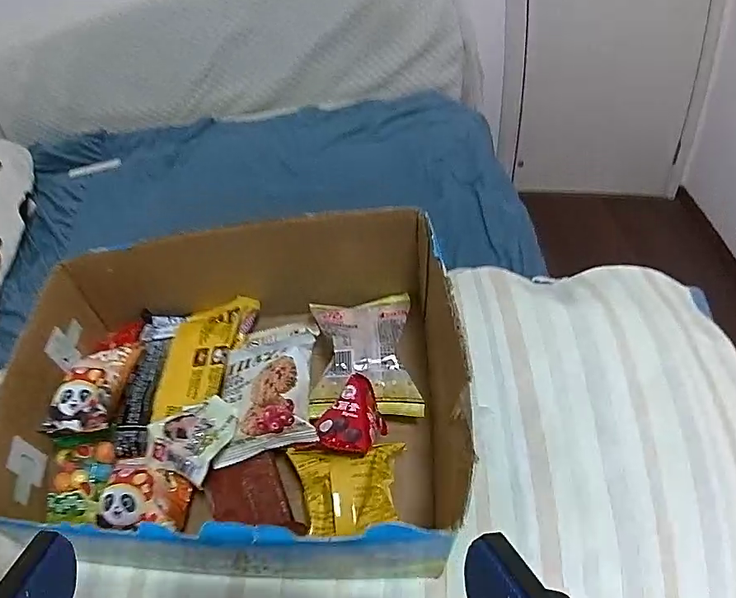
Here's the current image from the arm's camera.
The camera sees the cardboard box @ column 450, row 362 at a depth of 33.4 cm.
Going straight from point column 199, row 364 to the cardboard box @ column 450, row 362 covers 20.6 cm.
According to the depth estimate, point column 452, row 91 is 159.6 cm from the camera.
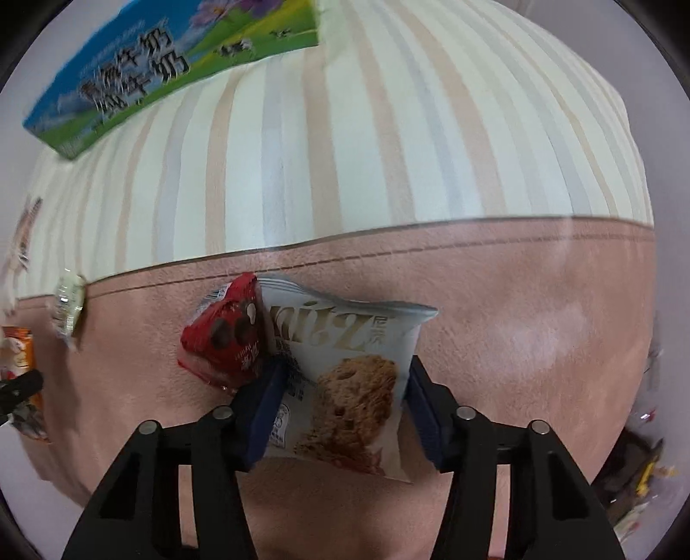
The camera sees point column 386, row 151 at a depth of 14.0 cm.
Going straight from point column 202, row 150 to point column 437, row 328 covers 19.8 cm.
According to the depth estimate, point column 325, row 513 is 12.9 cm from the camera.
